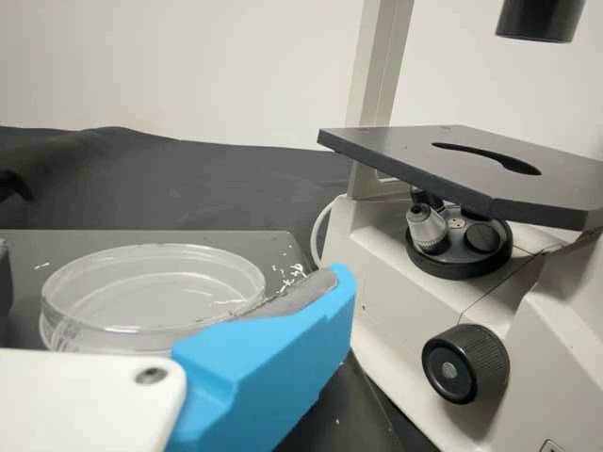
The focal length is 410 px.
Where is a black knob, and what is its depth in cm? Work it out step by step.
Position in the image: (465, 358)
Edge pixels: (425, 373), (506, 353)
Span in pixels = √((506 − 425)² + (373 − 353)²) = 83 px
Actual span ≈ 4.9 cm
Depth = focal length × actual span / span in pixels = 410 × 4.9 / 83 = 24.2 cm
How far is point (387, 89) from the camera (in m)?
0.393
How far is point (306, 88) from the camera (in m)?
0.998
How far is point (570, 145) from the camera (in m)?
0.778
